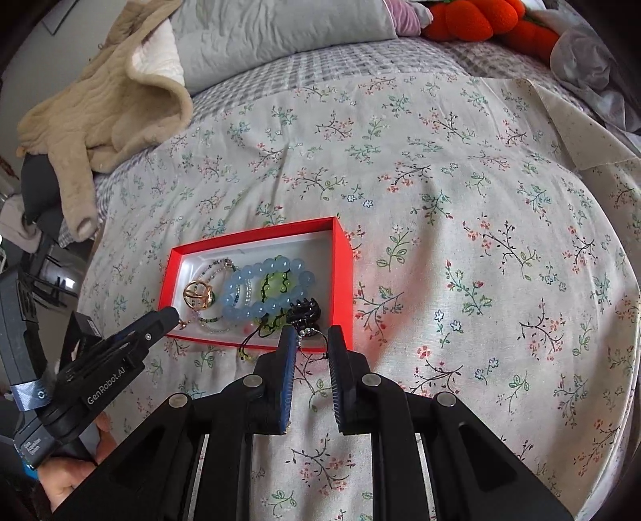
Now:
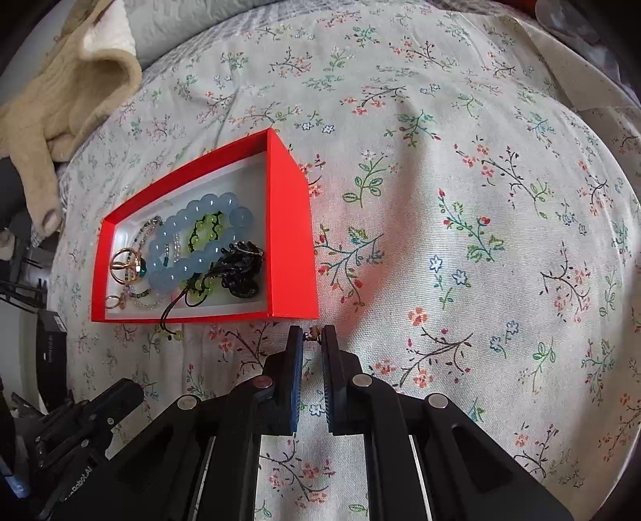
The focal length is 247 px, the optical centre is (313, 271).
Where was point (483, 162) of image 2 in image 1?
[484, 236]
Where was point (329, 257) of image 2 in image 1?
[363, 306]
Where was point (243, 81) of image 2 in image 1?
[292, 138]
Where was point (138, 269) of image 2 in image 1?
[210, 300]
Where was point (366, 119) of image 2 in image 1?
[398, 196]
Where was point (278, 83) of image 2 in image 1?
[324, 147]
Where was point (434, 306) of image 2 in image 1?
[435, 345]
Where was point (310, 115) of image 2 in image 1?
[354, 188]
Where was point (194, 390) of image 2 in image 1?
hidden
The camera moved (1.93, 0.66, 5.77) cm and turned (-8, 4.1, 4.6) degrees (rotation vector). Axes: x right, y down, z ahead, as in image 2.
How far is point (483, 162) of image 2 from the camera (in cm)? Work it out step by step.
Match in image 1: (484, 236)
Lens distortion: too large to triangulate
Depth ~ 13.0 cm
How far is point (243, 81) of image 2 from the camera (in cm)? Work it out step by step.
Match in image 1: (292, 138)
Lens distortion: too large to triangulate
Depth ~ 24.5 cm
